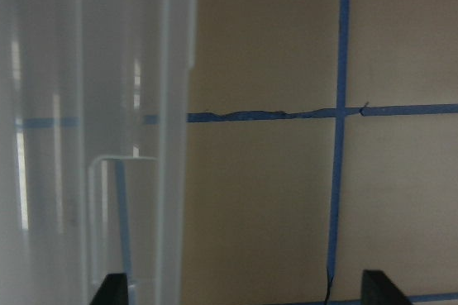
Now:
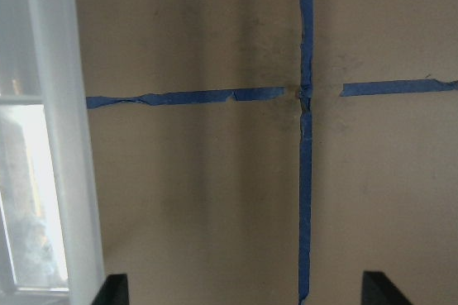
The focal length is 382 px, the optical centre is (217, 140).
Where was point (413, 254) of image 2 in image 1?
[213, 246]
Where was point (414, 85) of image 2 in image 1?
[197, 116]
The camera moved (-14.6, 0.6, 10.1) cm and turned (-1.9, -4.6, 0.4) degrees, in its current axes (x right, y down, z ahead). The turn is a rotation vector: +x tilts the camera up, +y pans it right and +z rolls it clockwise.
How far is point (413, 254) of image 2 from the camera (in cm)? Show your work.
In image 1: (213, 246)
Lens distortion: small
Corrected for the turn = (213, 246) rotated by (1.9, 4.6, -0.4) degrees = (244, 233)
Parallax in x = 244 - 413 = -169 px
Pixels from centre = 244 - 217 = 27 px
Depth = (focal length * move right - pixels from centre * move ahead) / parallax = (382 * (-14.6) - 27 * 10.1) / (-169) = (-5577.2 - 272.7) / (-169) = -5849.9 / (-169) = 34.6 cm
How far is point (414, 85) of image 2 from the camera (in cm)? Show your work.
In image 1: (197, 116)
Lens distortion: small
Corrected for the turn = (197, 116) rotated by (1.9, 4.6, -0.4) degrees = (227, 103)
Parallax in x = 227 - 414 = -187 px
Pixels from centre = 227 - 217 = 10 px
Depth = (focal length * move right - pixels from centre * move ahead) / parallax = (382 * (-14.6) - 10 * 10.1) / (-187) = (-5577.2 - 101) / (-187) = -5678.2 / (-187) = 30.4 cm
